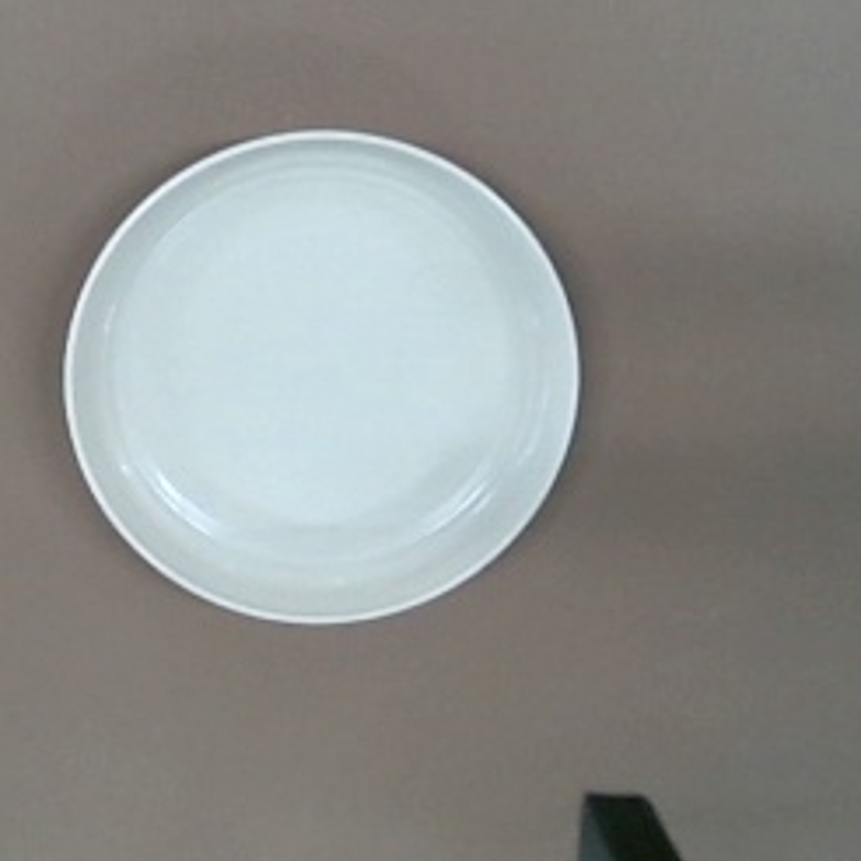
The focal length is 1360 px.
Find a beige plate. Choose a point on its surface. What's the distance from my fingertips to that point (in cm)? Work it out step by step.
Where the fingertips would meet: at (192, 824), depth ≈ 16.4 cm
Beige plate: at (323, 376), depth ≈ 54.3 cm
Forward = object depth - fingertip depth = 54.3 - 16.4 = 37.9 cm
Right of the fingertips ≈ 2.8 cm
Down from the fingertips ≈ -4.2 cm
Straight-line distance = sqrt(forward^2 + right^2 + down^2) = sqrt(37.9^2 + 2.8^2 + (-4.2)^2) = 38.2 cm
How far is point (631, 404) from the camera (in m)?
0.55
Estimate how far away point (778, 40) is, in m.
0.51
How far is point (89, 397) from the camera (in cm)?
52.7
